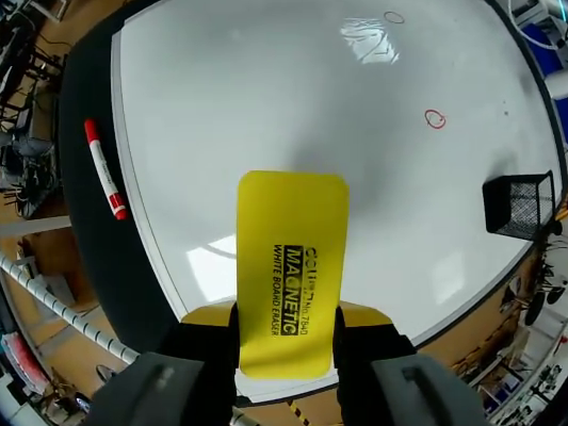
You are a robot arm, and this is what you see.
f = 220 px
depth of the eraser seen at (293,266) Somewhere near 9.3 centimeters.
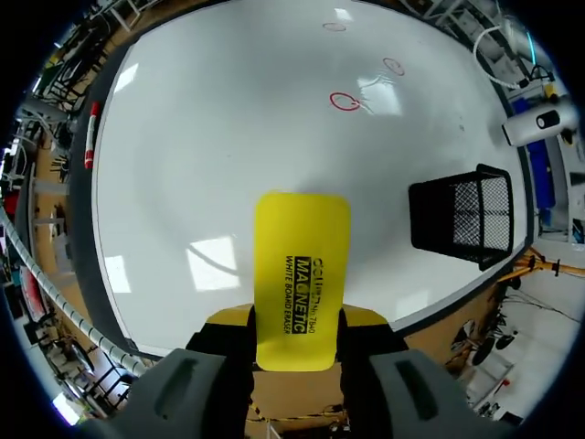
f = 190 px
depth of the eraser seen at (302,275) Somewhere near 9.5 centimeters.
